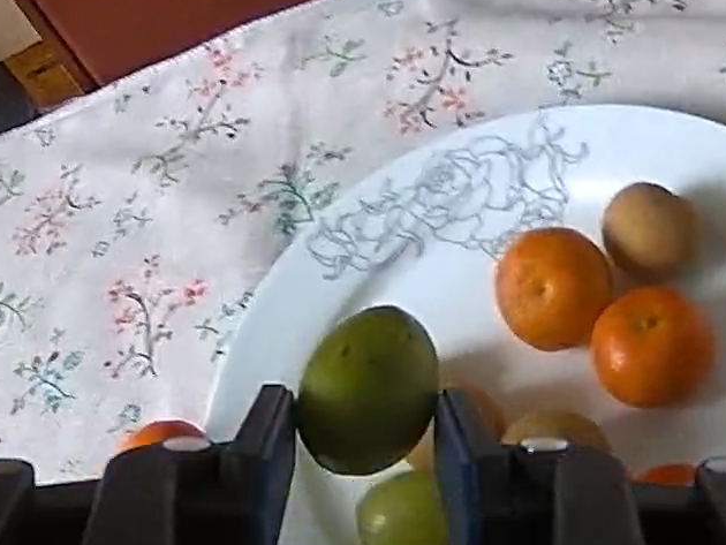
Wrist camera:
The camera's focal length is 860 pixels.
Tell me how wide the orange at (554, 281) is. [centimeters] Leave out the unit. 3.2
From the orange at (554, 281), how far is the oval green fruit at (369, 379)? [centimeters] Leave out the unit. 10.2
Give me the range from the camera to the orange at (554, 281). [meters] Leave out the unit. 0.228
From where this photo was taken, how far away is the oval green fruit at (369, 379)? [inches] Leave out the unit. 5.5
